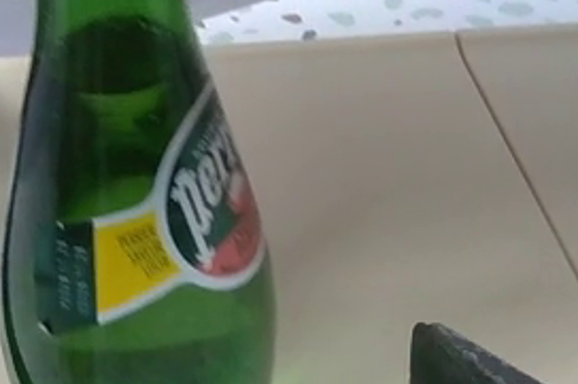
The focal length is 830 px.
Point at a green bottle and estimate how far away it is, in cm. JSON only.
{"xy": [137, 264], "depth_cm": 16.0}
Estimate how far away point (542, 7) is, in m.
0.47
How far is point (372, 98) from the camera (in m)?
0.38
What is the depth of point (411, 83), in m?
0.38
